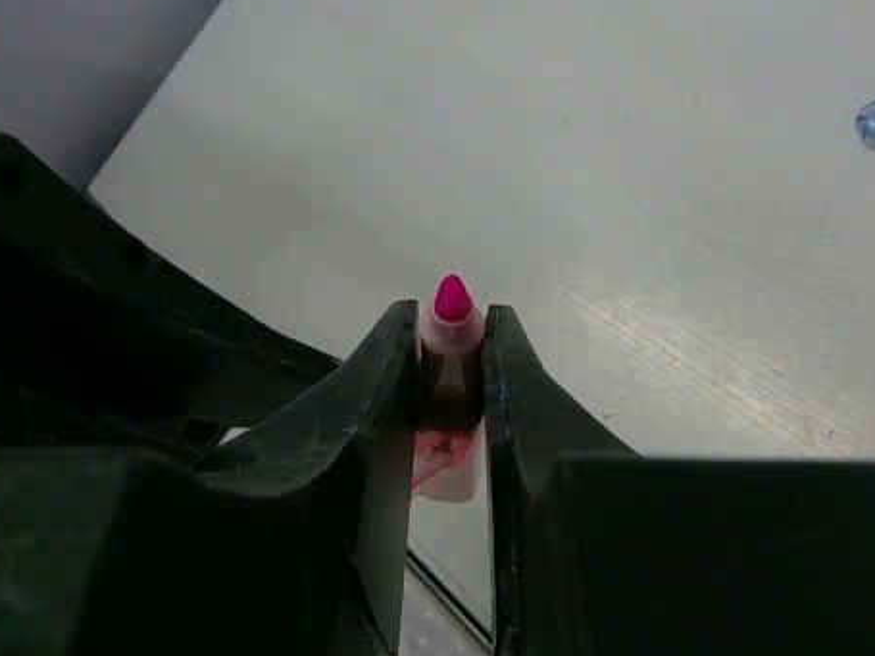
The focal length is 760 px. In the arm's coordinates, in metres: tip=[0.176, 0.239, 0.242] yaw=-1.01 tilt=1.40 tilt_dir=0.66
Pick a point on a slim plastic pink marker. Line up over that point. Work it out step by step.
Slim plastic pink marker: pixel (450, 328)
Where the gripper would land: (745, 493)
Offset right in the image ~ 0.013 m, ignoring height (the point only appears left of the landing spot because of the viewpoint)
Offset up in the image ~ -0.011 m, ignoring height (the point only appears above the landing spot because of the viewpoint)
Image right, in the arm's axes = (cos(yaw), sin(yaw)) = (cos(-1.01), sin(-1.01)) = (0.532, -0.847)
Image up, in the arm's axes = (-sin(yaw), cos(yaw)) = (0.847, 0.532)
Move = offset right * image right + offset up * image up = 0.013 * (0.532, -0.847) + (-0.011) * (0.847, 0.532) = (-0.002, -0.017) m
Target = tip + move = (0.176, 0.239) + (-0.002, -0.017) = (0.174, 0.222) m
Length of the move = sqrt((-0.002)**2 + (-0.017)**2) = 0.017 m
Lined up to begin with (within 0.02 m)? 0.017 < 0.02, so yes
